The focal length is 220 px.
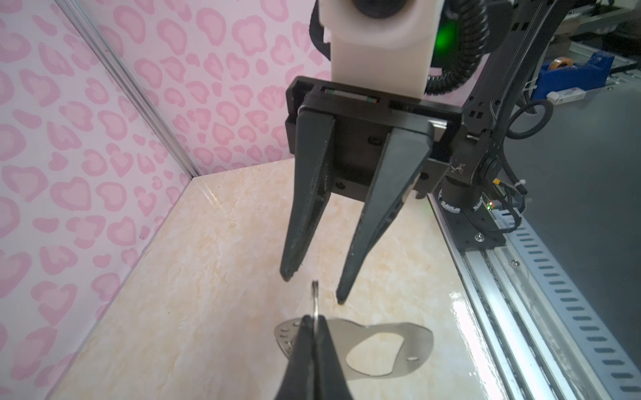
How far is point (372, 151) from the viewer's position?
0.419 ft

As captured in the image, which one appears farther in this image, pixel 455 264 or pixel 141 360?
pixel 141 360

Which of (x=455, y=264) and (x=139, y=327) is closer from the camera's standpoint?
(x=455, y=264)

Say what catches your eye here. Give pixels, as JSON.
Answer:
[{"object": "keyring", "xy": [416, 340]}, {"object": "wire ring", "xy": [314, 299]}]

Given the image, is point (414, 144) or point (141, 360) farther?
point (141, 360)

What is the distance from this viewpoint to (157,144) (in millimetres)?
716

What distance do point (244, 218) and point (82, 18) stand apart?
58.2 cm

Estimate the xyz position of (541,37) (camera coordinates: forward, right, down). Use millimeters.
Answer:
(265, 272, -179)

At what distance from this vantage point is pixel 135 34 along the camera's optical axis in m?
0.570

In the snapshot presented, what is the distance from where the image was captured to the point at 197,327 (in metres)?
0.409

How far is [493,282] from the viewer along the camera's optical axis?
1.095ft

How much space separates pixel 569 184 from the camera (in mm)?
404

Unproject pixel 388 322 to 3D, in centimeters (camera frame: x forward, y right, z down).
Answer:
(33.4, 11.5, 17.1)

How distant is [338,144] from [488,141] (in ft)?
0.990

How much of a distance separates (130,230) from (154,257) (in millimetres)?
110

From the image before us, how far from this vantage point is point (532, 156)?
467mm

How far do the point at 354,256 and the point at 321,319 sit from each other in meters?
0.028

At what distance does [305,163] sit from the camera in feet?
0.372
